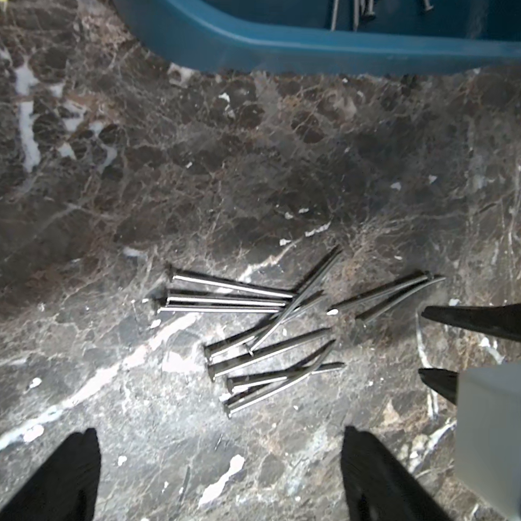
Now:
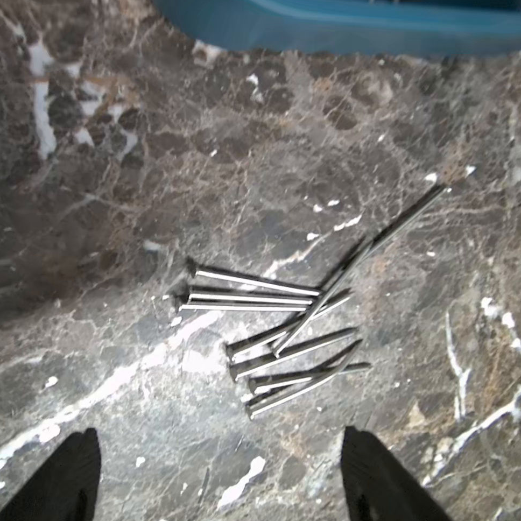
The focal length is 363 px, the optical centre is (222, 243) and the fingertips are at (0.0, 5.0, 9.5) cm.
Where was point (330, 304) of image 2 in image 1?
[303, 306]
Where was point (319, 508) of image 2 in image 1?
[299, 506]
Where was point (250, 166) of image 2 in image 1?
[224, 176]
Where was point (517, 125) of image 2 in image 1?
[475, 137]
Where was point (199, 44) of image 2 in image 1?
[174, 66]
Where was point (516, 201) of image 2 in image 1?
[477, 207]
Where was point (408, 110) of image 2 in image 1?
[371, 124]
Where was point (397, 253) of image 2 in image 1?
[366, 257]
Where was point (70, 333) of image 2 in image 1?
[53, 336]
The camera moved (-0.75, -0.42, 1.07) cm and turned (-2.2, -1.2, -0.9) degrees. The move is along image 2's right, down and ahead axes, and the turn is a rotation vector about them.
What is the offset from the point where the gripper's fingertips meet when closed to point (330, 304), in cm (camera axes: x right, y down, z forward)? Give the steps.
Same point in image 1: (303, 306)
Lens distortion: small
Corrected for the turn = (303, 306) rotated by (2.2, 1.2, 0.9) degrees = (310, 293)
Disparity in x = 310 - 330 = -20 px
Pixels from centre = 310 - 222 = 88 px
Depth = (focal length * move right - pixels from centre * move ahead) / disparity = (363 * (-0.75) - 88 * 1.07) / (-20) = (-272.25 - 94.16) / (-20) = -366.41 / (-20) = 18.3 cm
Right of the camera ≈ 5.5 cm
Down from the camera ≈ 2.9 cm
From the fingertips = (right, down, depth) - fingertips = (5.5, 2.9, 18.3) - (0.0, 5.0, 9.5) = (5.5, -2.1, 8.8) cm
Between the fingers? no
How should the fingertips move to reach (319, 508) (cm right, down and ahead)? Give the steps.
Same point in image 1: (299, 506)
Lens distortion: small
Corrected for the turn = (299, 506) rotated by (2.2, 1.2, 0.9) degrees = (301, 488)
Disparity in y = 488 - 508 = -20 px
Pixels from centre = 488 - 243 = 245 px
Depth = (focal length * move down - pixels from centre * move ahead) / disparity = (363 * (-0.42) - 245 * 1.07) / (-20) = (-152.46 - 262.15) / (-20) = -414.61 / (-20) = 20.7 cm
Right of the camera ≈ 5.6 cm
Down from the camera ≈ 14.2 cm
From the fingertips = (right, down, depth) - fingertips = (5.6, 14.2, 20.7) - (0.0, 5.0, 9.5) = (5.6, 9.2, 11.2) cm
Between the fingers? no
